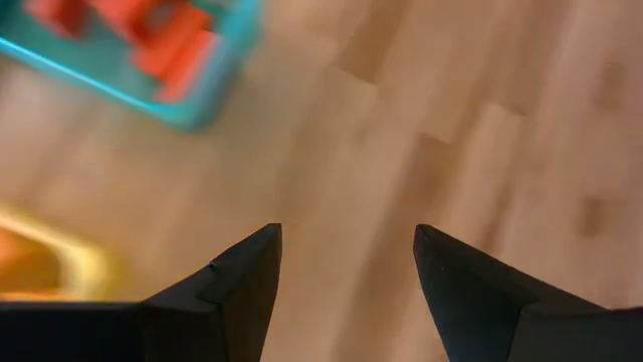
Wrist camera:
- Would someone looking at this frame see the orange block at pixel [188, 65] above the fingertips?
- yes
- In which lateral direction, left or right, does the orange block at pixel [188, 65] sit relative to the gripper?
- left
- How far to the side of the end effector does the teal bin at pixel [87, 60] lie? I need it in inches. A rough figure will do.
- left by 7 inches
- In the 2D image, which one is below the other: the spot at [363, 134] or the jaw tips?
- the jaw tips
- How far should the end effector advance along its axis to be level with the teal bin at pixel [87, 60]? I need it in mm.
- 161 millimetres
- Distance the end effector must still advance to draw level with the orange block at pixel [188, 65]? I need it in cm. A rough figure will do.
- 15 centimetres
